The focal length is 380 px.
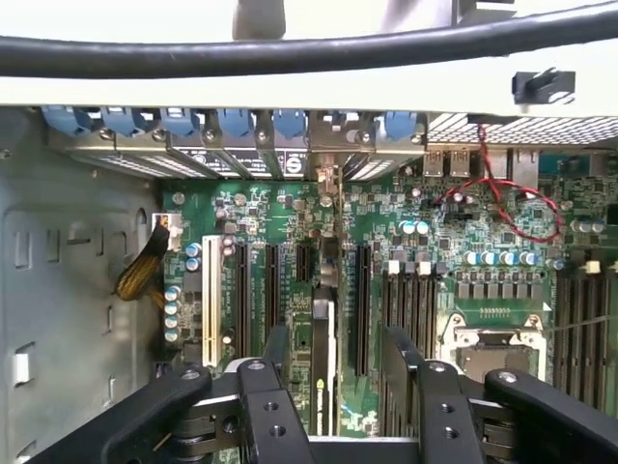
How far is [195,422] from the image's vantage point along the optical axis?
9.2cm

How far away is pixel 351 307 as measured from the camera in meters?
0.26

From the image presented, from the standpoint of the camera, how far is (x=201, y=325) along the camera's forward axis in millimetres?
260

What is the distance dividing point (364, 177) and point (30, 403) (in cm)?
19.2

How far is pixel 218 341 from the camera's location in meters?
0.25

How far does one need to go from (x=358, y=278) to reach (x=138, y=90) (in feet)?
0.61

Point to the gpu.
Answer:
(323,363)

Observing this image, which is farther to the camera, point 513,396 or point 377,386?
point 377,386

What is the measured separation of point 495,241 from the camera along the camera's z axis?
26.4 cm

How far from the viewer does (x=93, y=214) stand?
184mm

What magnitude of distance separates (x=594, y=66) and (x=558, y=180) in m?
0.18

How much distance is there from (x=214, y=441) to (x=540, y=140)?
226 millimetres

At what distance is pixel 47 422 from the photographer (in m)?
0.15

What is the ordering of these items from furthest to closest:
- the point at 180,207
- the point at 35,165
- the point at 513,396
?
1. the point at 180,207
2. the point at 35,165
3. the point at 513,396

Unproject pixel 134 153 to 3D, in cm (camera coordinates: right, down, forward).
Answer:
(-7.0, -3.4, 15.3)

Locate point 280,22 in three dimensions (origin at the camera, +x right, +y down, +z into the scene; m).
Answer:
(-0.019, -0.144, 0.255)

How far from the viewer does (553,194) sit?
0.27m

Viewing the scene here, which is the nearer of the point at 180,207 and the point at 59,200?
the point at 59,200
